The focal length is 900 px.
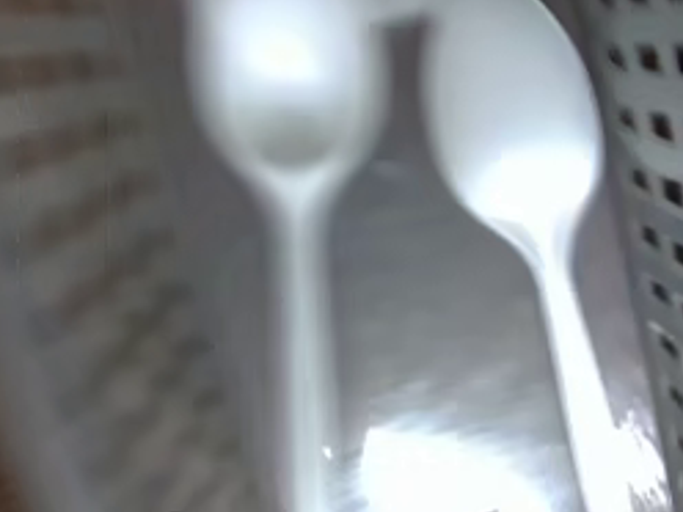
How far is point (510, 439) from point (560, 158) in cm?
7.4

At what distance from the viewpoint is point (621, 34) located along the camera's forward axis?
7.24 inches

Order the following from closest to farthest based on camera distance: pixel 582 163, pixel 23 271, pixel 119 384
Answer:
pixel 23 271 < pixel 119 384 < pixel 582 163

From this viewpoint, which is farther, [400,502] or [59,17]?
[400,502]

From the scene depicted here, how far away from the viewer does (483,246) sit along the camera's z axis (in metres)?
0.219

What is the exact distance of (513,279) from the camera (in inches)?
8.70

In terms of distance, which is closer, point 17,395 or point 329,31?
point 329,31

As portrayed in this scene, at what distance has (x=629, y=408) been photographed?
0.228m

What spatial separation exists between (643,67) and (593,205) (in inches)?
1.84

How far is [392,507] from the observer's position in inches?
9.33

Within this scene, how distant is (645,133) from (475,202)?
0.152ft

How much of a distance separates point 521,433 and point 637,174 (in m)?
0.075

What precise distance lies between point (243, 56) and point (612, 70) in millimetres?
84

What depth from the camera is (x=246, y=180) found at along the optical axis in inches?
8.53

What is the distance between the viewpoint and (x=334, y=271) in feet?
0.728

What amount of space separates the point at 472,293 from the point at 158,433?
0.279 ft

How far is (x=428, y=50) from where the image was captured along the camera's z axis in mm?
208

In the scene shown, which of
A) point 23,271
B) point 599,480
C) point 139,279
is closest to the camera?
point 23,271

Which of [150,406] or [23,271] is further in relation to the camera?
[150,406]

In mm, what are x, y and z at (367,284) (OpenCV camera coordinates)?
(7, 7, 222)

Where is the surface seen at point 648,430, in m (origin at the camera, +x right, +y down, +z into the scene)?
(0.080, 0.046, 0.230)

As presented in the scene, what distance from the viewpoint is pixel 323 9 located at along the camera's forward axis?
0.207 metres

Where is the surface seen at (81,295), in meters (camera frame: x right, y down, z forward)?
(-0.046, 0.007, 0.161)
